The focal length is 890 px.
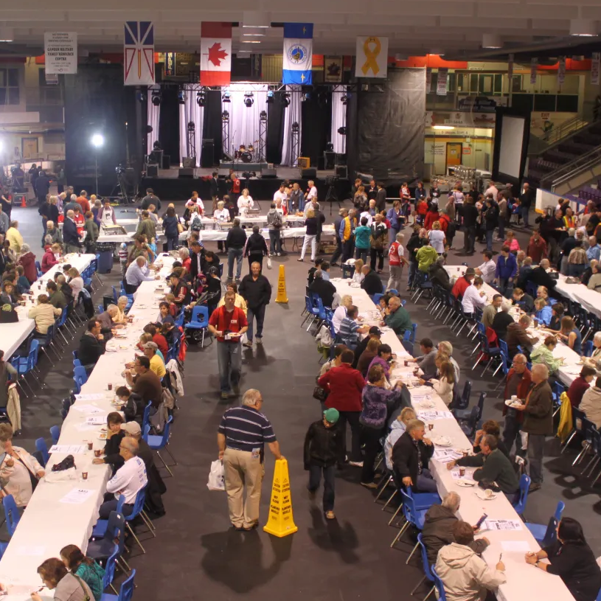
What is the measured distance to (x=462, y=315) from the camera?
15.6m

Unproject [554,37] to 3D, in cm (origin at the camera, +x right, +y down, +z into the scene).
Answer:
(550, -569, 1938)

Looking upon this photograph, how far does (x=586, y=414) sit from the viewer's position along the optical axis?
993 cm

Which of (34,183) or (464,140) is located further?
(464,140)

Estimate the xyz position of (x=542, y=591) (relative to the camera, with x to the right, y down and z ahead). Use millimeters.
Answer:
(1756, 2115, 6504)

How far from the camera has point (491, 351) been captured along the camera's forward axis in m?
12.9

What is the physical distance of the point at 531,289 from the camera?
1552cm

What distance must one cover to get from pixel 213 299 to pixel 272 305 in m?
2.60

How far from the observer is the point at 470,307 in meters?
14.2

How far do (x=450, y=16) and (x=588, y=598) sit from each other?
10.5 m

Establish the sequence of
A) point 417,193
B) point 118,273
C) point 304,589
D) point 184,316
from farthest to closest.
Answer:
1. point 417,193
2. point 118,273
3. point 184,316
4. point 304,589

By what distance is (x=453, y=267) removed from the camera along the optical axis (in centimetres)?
1665

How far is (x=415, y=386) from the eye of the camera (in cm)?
1039

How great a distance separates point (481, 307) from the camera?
14.2 meters

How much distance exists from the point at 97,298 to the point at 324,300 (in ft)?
17.5

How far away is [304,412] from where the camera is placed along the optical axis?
11594mm

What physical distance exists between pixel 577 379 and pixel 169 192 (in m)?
21.8

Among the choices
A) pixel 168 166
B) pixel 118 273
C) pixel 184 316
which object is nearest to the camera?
pixel 184 316

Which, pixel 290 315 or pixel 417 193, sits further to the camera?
pixel 417 193

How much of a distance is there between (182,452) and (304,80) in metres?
8.90

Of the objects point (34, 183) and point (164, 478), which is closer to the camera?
point (164, 478)

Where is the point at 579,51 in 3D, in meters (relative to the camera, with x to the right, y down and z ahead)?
(6.92, -6.17, 22.26)

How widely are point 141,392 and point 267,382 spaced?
306cm
